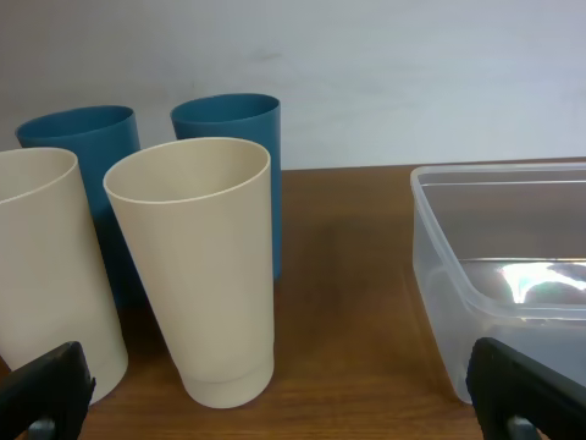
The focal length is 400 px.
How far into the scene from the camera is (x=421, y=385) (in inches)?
11.13

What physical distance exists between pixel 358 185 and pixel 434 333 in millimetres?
287

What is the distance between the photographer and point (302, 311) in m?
0.354

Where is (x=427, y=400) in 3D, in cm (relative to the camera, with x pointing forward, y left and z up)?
(27.2, -9.2, -12.3)

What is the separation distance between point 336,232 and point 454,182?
0.151m

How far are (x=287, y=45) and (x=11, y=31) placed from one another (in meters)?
0.382

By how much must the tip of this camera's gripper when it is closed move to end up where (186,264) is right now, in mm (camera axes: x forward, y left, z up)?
(101, 50, 12)

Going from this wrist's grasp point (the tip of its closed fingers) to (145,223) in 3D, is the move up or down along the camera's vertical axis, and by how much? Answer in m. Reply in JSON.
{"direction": "up", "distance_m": 0.033}

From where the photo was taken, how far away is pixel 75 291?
0.767 ft

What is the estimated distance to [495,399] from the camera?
85mm

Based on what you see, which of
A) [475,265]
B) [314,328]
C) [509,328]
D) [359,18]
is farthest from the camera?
[359,18]

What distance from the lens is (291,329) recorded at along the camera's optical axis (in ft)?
1.100

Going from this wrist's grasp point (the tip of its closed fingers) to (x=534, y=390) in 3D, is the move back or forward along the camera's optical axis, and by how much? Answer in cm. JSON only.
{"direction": "back", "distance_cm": 2.2}

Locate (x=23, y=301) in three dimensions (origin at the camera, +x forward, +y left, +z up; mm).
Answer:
(215, 150, -45)

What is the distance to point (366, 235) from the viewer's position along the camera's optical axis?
0.454 metres

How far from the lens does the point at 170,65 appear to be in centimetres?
55.6

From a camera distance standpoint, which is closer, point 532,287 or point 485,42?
point 532,287

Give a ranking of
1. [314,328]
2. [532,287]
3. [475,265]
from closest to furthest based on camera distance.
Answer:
[314,328]
[532,287]
[475,265]

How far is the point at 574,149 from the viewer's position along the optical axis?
61.8 centimetres

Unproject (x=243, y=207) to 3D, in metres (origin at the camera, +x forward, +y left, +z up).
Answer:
(0.193, 0.024, 0.006)

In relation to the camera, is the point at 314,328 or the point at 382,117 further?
the point at 382,117

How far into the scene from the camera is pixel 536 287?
0.361 m

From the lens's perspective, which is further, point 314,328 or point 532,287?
point 532,287

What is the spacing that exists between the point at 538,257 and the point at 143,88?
0.544 meters

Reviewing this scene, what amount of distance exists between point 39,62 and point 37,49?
0.018 m

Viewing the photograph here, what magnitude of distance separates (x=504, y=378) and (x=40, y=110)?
69.1 centimetres

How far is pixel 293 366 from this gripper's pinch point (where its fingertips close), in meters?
0.221
